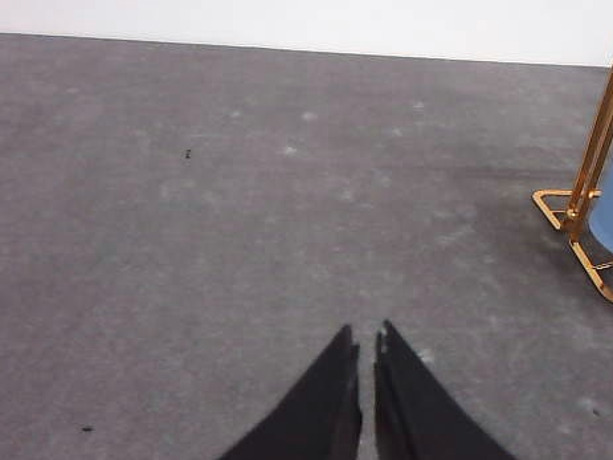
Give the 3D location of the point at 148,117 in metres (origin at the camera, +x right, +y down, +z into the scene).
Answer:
(-0.131, -0.095, 0.517)

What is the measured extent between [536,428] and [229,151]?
302 millimetres

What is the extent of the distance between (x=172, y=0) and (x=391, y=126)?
30.4 centimetres

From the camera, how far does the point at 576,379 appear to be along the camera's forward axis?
11.17 inches

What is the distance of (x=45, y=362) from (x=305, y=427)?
232 mm

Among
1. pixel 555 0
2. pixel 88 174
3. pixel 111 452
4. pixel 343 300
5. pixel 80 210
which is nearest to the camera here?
pixel 111 452

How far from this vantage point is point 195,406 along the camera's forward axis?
26.7 centimetres

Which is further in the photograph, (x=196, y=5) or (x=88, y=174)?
(x=196, y=5)

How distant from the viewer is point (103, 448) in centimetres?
24.9

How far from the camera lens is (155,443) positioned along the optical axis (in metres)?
0.252

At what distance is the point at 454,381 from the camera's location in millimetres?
281

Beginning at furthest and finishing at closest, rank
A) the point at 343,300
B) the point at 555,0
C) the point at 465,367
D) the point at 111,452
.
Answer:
the point at 555,0 > the point at 343,300 > the point at 465,367 > the point at 111,452

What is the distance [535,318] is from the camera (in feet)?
1.046

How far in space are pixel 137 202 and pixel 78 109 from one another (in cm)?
16.7

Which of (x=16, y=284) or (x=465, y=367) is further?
(x=16, y=284)

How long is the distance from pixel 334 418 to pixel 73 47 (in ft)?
2.163

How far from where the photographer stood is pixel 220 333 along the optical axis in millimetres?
304

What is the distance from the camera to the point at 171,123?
50.6 centimetres

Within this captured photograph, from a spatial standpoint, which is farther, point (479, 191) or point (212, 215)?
point (479, 191)

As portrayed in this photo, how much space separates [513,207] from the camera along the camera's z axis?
0.416 meters

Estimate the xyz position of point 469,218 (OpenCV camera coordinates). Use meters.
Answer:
(0.111, -0.008, 0.404)

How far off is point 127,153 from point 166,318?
19.0 centimetres

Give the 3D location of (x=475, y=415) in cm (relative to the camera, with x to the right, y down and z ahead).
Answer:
(7.5, 8.2, 26.5)
